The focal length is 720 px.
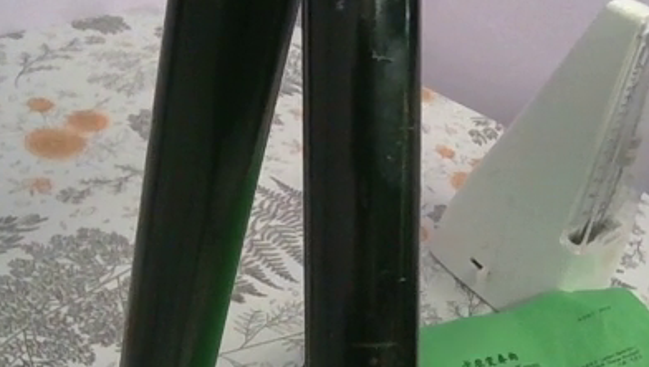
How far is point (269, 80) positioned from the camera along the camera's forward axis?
0.313 feet

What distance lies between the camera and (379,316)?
78 millimetres

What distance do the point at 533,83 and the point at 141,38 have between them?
397 millimetres

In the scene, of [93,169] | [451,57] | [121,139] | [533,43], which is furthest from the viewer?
[451,57]

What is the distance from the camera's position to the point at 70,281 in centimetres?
39.4

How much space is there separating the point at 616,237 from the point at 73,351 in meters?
0.33

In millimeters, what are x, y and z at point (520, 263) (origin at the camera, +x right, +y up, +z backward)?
(123, -50, -446)

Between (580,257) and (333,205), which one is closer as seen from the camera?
(333,205)

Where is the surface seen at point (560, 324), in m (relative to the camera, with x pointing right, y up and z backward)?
(0.139, -0.083, -0.415)

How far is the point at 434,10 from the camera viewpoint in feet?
2.54

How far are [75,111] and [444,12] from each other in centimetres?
40.9

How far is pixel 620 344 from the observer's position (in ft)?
1.31

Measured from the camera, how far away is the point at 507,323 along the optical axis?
42.3cm

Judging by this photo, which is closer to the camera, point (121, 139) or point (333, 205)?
point (333, 205)

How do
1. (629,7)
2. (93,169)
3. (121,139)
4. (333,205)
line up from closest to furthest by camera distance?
(333,205)
(629,7)
(93,169)
(121,139)

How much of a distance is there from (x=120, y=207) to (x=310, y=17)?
0.41 metres

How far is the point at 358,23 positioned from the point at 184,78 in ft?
0.10

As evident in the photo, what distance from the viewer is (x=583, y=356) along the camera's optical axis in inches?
15.75

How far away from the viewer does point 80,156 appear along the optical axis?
0.50 m

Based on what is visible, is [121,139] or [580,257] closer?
[580,257]

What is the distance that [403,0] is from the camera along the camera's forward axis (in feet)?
0.25

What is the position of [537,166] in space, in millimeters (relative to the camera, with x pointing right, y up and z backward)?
(129, 10, -431)
